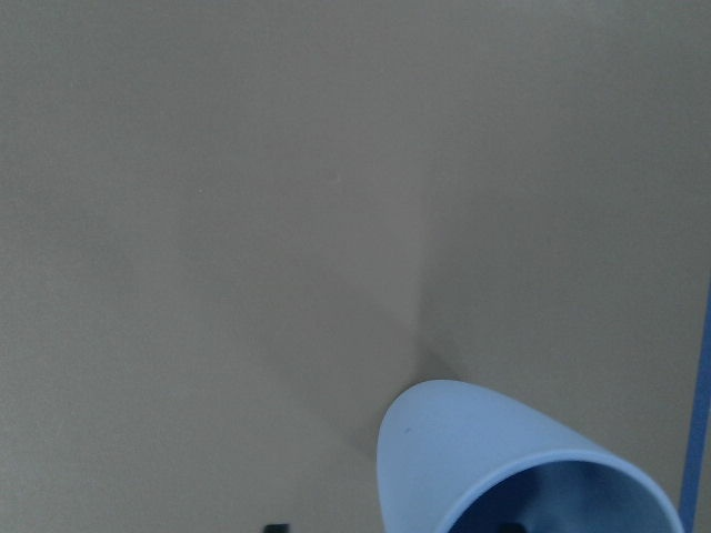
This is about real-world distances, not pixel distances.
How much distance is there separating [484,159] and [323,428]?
140mm

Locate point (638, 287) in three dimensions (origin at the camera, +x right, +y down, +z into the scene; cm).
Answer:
(13.5, 0.8, 24.8)

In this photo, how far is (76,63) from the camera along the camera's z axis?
20.3 cm

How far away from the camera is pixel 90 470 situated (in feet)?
0.711

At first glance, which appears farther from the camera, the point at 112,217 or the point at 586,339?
the point at 586,339

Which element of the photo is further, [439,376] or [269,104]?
[439,376]

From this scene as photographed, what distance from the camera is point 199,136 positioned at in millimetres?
212

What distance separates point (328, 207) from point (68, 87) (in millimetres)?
113

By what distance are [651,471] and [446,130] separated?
19.8 cm

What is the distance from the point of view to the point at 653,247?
247 mm

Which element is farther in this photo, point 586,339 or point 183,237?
point 586,339

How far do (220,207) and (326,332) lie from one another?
2.76 inches

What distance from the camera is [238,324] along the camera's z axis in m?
0.221

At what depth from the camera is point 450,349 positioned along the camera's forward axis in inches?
9.29

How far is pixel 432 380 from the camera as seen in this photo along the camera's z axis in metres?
0.236

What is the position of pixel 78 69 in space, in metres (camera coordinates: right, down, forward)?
(-0.110, -0.079, 0.203)

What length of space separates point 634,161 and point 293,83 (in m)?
0.161

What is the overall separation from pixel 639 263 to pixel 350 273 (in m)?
0.139

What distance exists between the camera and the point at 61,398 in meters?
0.212

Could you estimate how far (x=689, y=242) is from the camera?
0.250 metres

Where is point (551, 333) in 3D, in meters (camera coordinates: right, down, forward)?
(0.092, 0.030, 0.243)
